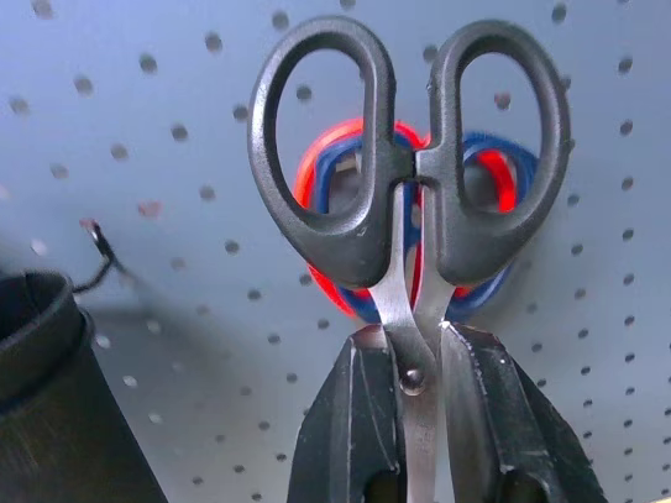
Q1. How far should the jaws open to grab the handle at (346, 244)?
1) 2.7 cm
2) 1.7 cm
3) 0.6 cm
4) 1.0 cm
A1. 1

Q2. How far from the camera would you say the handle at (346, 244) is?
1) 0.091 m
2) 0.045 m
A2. 1

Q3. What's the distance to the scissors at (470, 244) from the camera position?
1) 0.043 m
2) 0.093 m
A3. 2

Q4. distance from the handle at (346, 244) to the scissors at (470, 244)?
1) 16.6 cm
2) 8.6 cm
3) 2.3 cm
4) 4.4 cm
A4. 3

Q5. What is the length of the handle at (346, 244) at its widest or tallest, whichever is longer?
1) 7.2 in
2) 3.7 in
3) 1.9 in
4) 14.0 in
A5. 3

